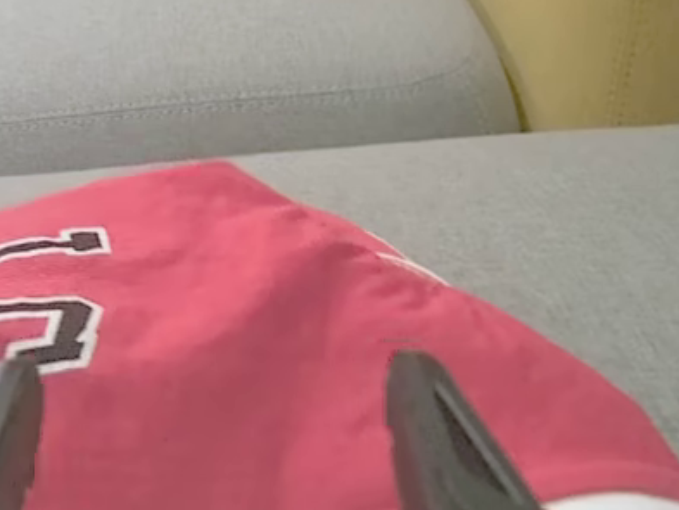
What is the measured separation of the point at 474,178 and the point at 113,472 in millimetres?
242

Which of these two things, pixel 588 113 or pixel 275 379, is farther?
pixel 588 113

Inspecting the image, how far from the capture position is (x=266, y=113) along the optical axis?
0.572 m

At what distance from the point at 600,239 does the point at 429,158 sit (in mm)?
98

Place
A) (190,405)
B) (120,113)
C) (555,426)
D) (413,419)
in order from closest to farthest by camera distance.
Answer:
(413,419) < (190,405) < (555,426) < (120,113)

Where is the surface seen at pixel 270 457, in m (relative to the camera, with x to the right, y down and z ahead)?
(-0.015, 0.045, 0.186)

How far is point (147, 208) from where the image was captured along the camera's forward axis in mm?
219

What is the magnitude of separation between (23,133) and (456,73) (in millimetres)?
297

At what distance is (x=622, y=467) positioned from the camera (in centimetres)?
20.2

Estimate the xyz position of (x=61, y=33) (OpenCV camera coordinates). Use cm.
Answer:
(-20.5, -16.4, 61.8)

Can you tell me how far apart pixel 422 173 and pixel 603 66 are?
0.714ft

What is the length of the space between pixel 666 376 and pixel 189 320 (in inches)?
5.79

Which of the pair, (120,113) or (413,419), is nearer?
(413,419)

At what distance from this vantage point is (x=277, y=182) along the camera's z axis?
14.88 inches

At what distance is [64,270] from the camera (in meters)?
0.194

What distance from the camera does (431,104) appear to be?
1.941 feet

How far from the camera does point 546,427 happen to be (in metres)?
0.209

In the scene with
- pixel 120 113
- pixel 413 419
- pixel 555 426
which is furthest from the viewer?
pixel 120 113

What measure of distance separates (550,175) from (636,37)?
0.196 metres

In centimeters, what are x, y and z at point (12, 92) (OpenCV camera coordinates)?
(-22.6, -11.4, 57.4)

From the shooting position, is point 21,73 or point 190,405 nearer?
point 190,405

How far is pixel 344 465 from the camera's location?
18.9 cm

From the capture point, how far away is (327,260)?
216mm
